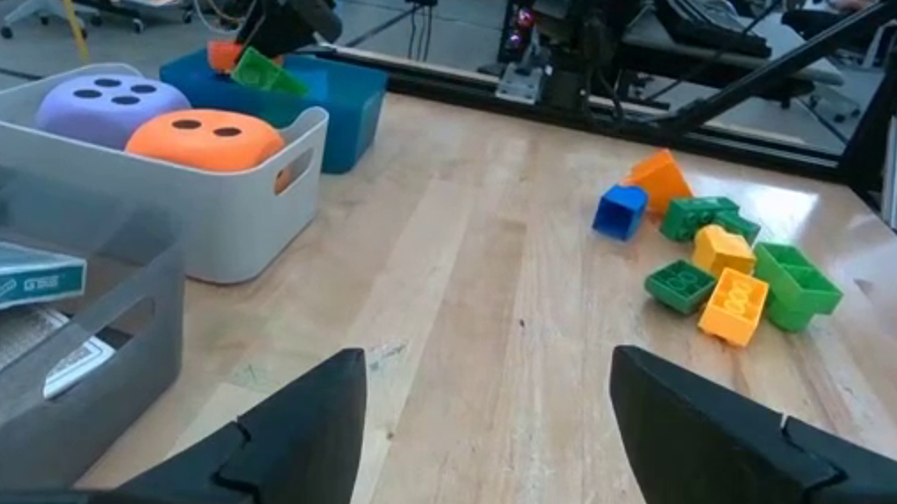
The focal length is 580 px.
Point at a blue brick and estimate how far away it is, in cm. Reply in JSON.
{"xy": [623, 206], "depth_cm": 48.6}
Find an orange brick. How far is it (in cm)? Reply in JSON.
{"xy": [733, 313], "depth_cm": 38.3}
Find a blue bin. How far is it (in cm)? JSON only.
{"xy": [344, 85], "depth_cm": 56.9}
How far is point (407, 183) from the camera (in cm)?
52.8
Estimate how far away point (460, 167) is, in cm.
57.4
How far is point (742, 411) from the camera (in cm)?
7.5
